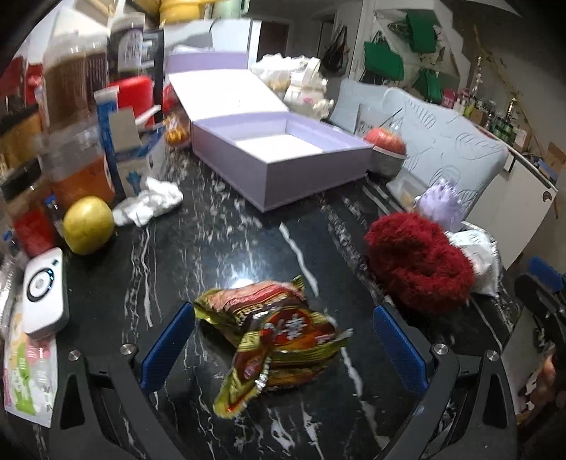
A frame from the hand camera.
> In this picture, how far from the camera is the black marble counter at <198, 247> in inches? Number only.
7.4
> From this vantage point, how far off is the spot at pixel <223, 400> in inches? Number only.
2.7
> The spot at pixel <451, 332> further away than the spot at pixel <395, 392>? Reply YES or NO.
YES
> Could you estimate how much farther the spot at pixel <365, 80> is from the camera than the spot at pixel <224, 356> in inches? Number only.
55.7
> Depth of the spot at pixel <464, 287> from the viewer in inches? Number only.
4.7
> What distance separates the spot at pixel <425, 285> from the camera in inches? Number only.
5.5
